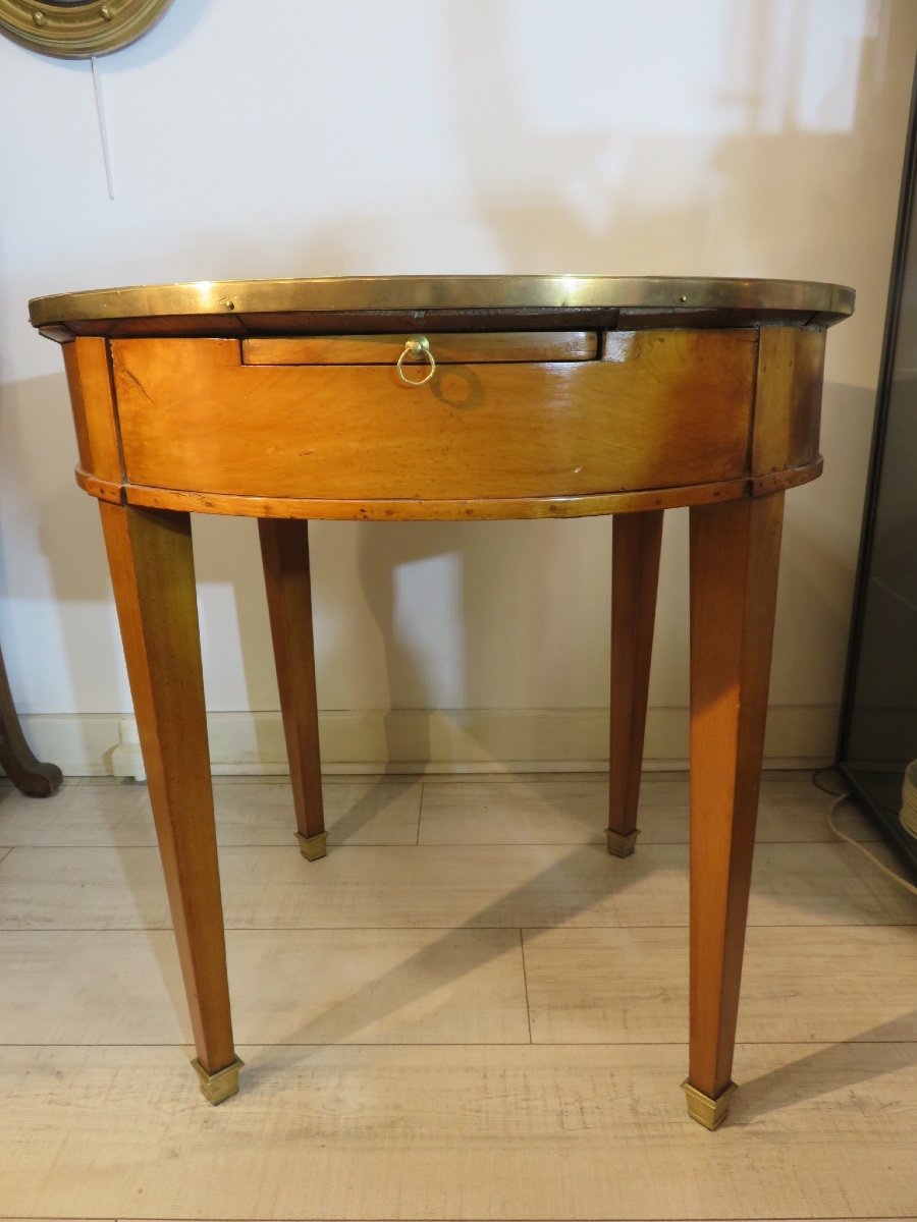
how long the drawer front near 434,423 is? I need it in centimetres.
Approx. 44.7 centimeters
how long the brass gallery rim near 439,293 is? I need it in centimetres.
Approx. 54.9 centimeters
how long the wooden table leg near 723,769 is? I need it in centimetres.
Approx. 51.3 centimeters
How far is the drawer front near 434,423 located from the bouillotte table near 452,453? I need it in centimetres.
Approx. 2.5 centimeters
